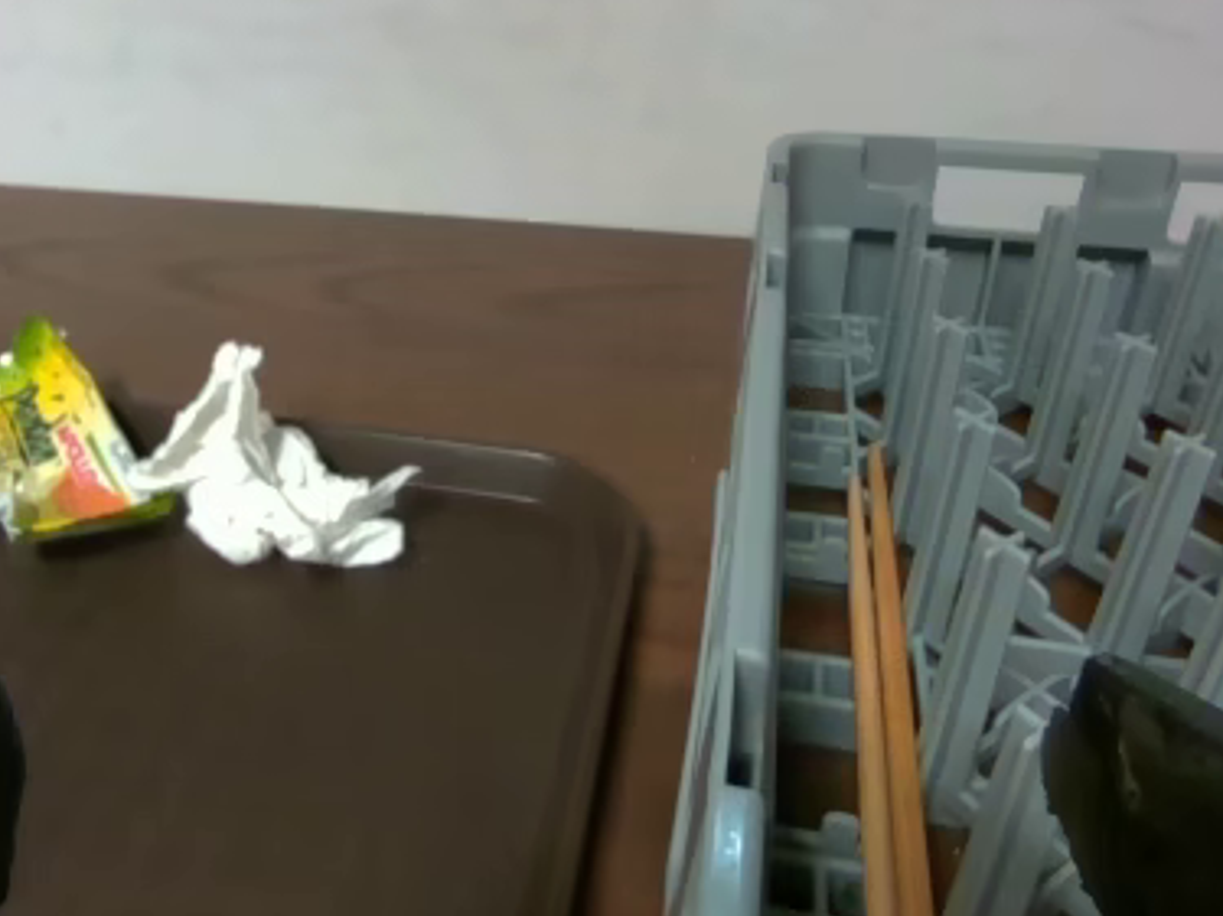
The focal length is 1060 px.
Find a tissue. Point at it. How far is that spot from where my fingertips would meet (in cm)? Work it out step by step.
Where the fingertips would meet: at (516, 759), depth ≈ 9.5 cm
Tissue: at (236, 458), depth ≈ 36.3 cm
Ahead = object depth - fingertip depth = 36.3 - 9.5 = 26.8 cm
Right of the fingertips ≈ -9.7 cm
Down from the fingertips ≈ -0.5 cm
Straight-line distance = sqrt(ahead^2 + right^2 + down^2) = sqrt(26.8^2 + (-9.7)^2 + (-0.5)^2) = 28.5 cm
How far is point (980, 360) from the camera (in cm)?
44.1
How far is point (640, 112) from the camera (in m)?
0.582
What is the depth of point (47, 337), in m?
0.394
